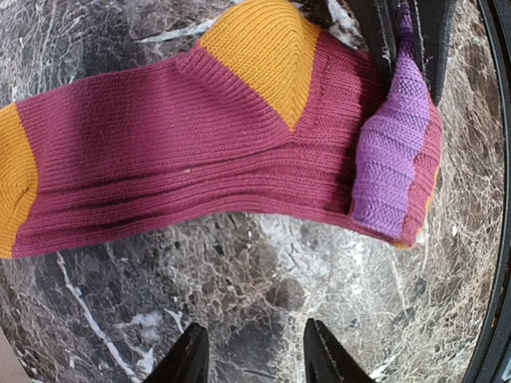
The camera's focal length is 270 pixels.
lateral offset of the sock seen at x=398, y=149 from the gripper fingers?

right by 0.045 meters

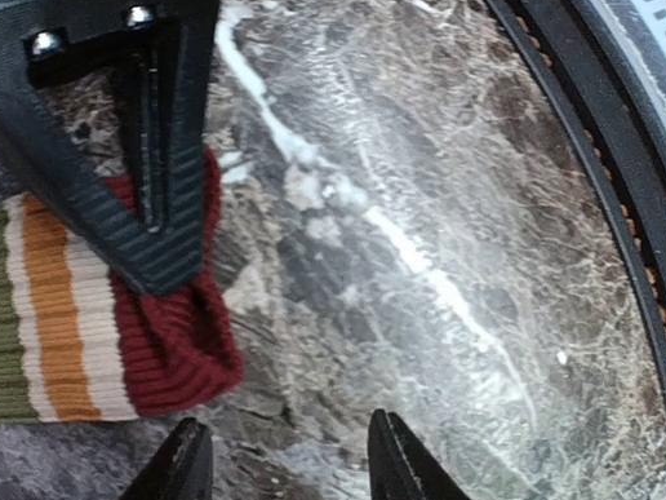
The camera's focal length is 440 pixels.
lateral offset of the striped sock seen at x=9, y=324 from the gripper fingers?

left by 0.084 meters

